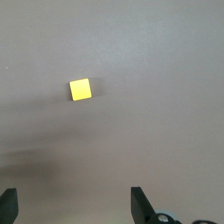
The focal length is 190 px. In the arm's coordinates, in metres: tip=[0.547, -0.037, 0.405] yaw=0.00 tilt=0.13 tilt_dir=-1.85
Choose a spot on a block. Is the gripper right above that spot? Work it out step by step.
Block: at (80, 89)
Going straight down, the gripper lands at: (86, 107)
Gap right in the picture ≈ -0.014 m
Gap up in the picture ≈ 0.055 m
Picture right, in the arm's axes = (cos(yaw), sin(yaw)) = (cos(0.00), sin(0.00)) = (1.000, 0.000)
Picture up, in the arm's axes = (-sin(yaw), cos(yaw)) = (0.000, 1.000)
Move = gap right × picture right + gap up × picture up = -0.014 × (1.000, 0.000) + 0.055 × (0.000, 1.000) = (-0.014, 0.055) m
New position = tip + move = (0.547, -0.037) + (-0.014, 0.055) = (0.533, 0.018) m
Length of the move = √((-0.014)² + 0.055²) = 0.057 m
Lined up (within 0.02 m)? 0.057 ≥ 0.02, so no
